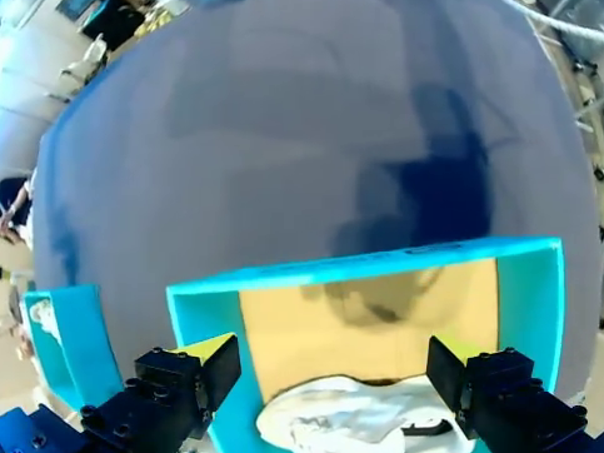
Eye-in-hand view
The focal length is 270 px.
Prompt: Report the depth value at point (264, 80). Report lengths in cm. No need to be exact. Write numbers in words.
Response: thirty-eight centimetres

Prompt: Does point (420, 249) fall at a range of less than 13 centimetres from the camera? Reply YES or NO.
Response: NO

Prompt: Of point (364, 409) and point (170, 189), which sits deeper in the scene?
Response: point (170, 189)

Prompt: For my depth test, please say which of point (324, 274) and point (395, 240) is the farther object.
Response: point (395, 240)

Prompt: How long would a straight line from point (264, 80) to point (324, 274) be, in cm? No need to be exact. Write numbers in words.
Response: thirty-four centimetres

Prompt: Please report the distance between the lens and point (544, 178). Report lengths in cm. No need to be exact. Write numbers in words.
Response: twenty-six centimetres

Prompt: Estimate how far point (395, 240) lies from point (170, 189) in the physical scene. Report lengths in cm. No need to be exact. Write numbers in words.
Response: thirty-seven centimetres

